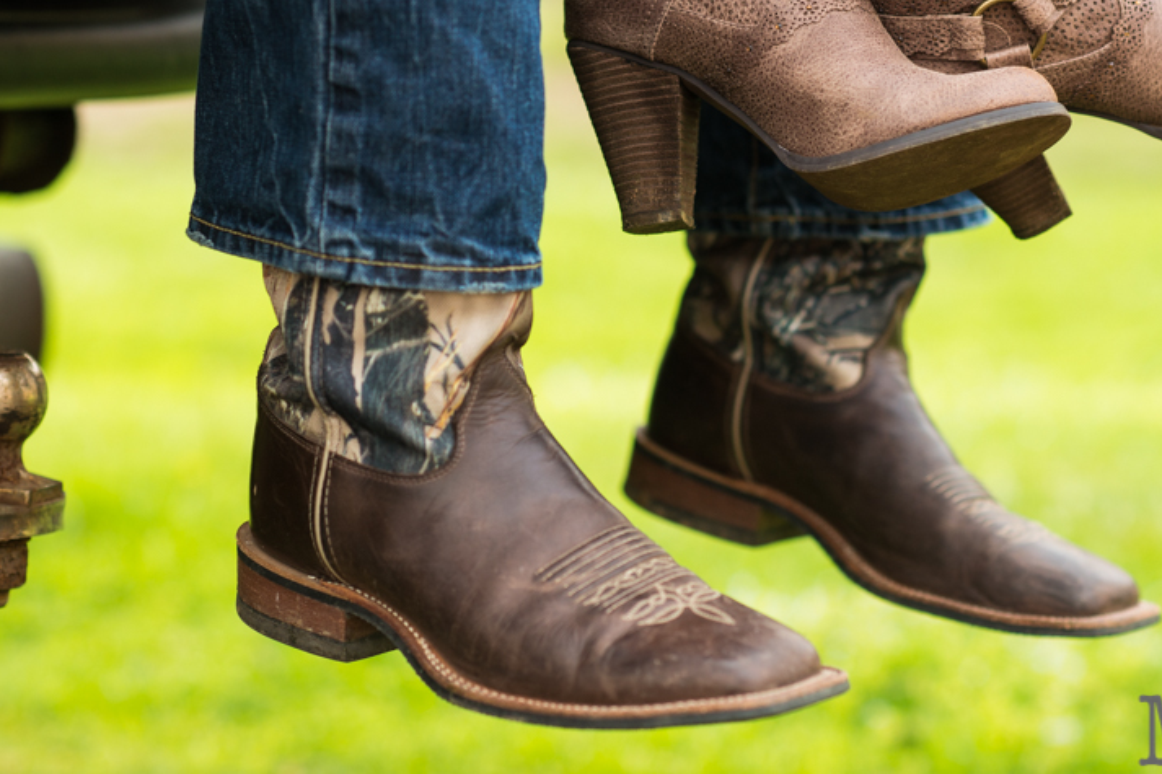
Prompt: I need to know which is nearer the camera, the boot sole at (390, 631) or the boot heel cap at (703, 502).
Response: The boot sole.

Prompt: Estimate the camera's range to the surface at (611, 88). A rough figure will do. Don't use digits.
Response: One hundred seventeen centimetres.

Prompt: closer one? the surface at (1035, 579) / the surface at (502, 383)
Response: The surface at (502, 383).

